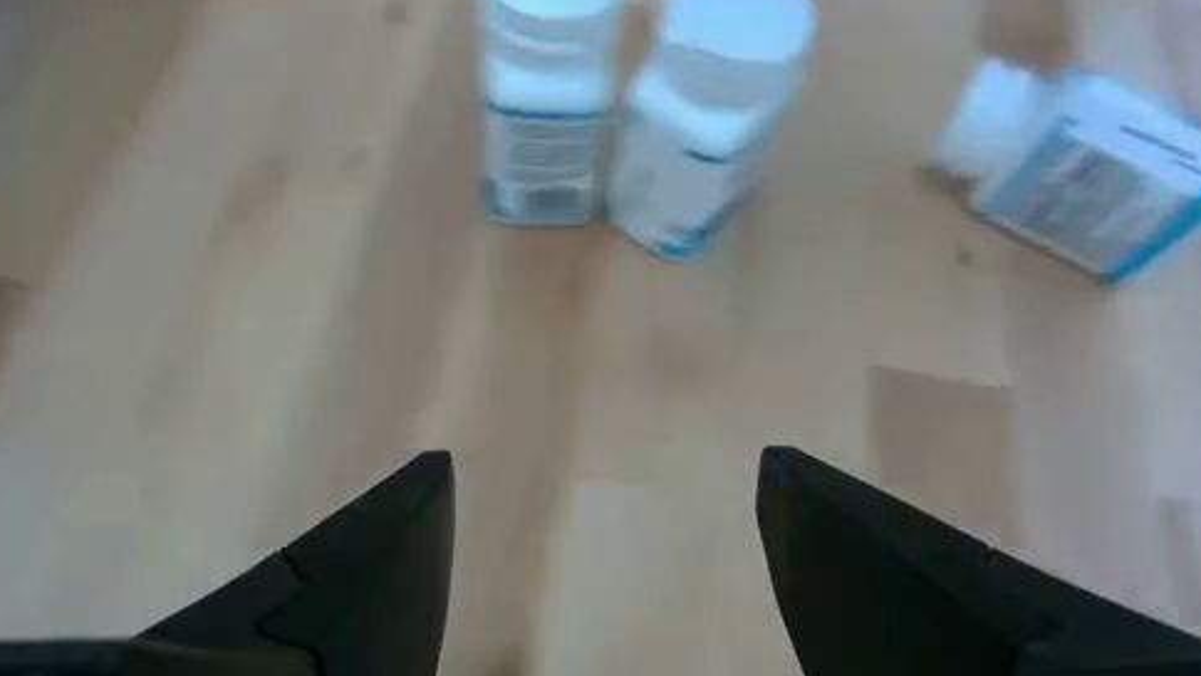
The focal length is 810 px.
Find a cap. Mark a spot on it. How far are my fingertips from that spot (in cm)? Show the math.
Where the fingertips would meet: pixel (607, 488), depth ≈ 11.0 cm
Cap: pixel (996, 112), depth ≈ 26.3 cm
Ahead = object depth - fingertip depth = 26.3 - 11.0 = 15.3 cm
Right of the fingertips ≈ 14.3 cm
Down from the fingertips ≈ -9.7 cm
Straight-line distance = sqrt(ahead^2 + right^2 + down^2) = sqrt(15.3^2 + 14.3^2 + (-9.7)^2) = 23.1 cm
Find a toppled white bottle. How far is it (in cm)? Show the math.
Location: (1110, 179)
Edges: (1058, 252), (1127, 91)
Span in pixels = sqrt((1127 - 1058)^2 + (252 - 91)^2) = 175 px
True span ≈ 5.5 cm
Depth = focal length * true span / span in pixels = 810 * 5.5 / 175 = 25.5 cm
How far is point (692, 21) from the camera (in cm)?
20.7
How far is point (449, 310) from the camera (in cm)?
25.7
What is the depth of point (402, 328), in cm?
25.3
